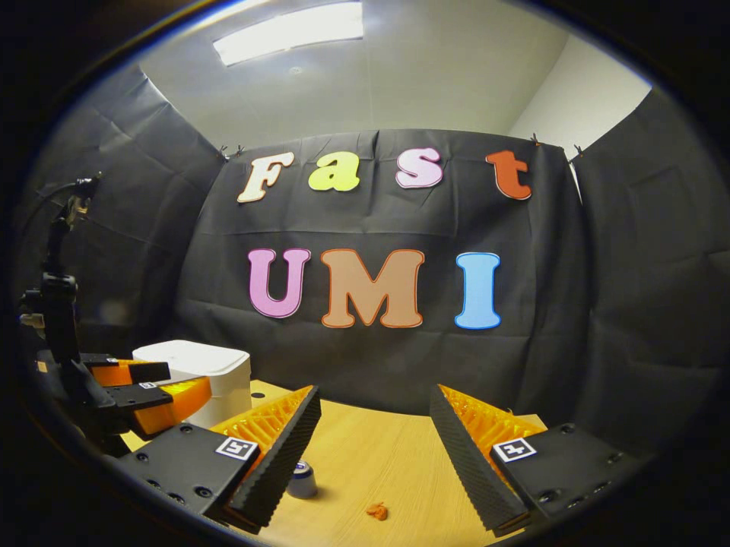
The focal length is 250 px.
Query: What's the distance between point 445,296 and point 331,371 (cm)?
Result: around 50.7 centimetres
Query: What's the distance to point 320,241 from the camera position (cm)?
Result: around 94.5 centimetres
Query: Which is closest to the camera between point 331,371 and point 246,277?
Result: point 331,371
